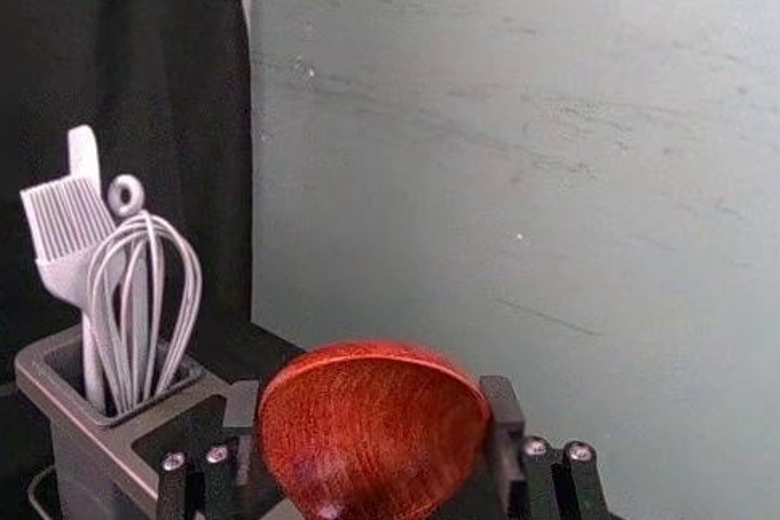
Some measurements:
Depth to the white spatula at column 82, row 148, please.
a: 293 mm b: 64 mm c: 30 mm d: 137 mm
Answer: a
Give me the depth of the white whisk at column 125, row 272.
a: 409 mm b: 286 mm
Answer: b
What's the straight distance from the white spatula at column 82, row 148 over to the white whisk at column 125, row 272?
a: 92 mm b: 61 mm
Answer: b
